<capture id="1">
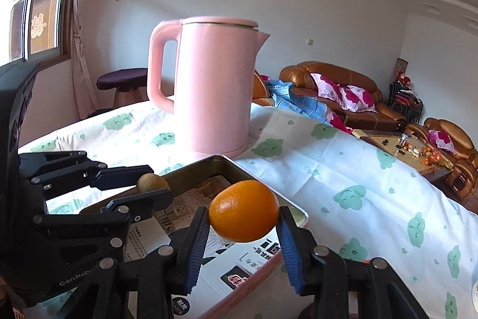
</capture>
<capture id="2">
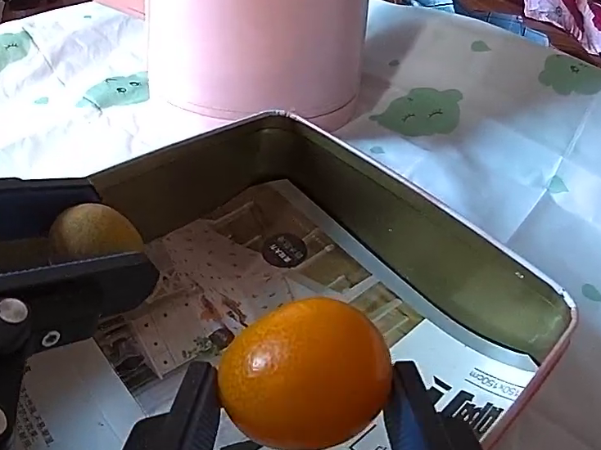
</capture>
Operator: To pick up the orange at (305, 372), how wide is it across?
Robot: 3.8cm
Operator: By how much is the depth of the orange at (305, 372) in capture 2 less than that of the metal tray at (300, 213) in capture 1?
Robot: 10.2cm
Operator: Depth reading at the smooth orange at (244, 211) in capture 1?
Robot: 10.0cm
